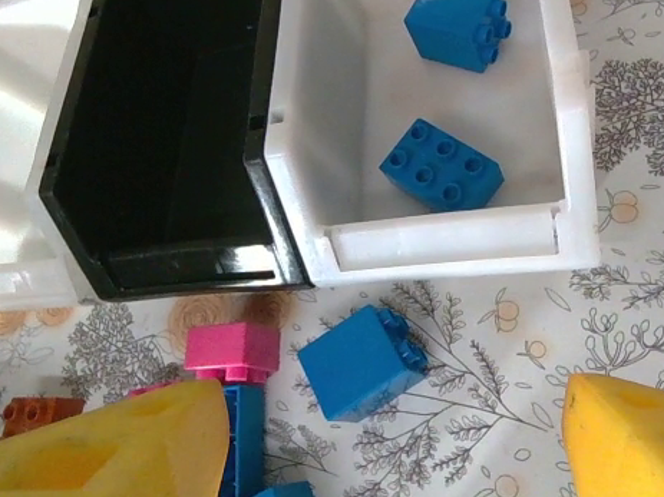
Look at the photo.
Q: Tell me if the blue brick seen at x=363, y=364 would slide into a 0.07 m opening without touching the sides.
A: Yes.
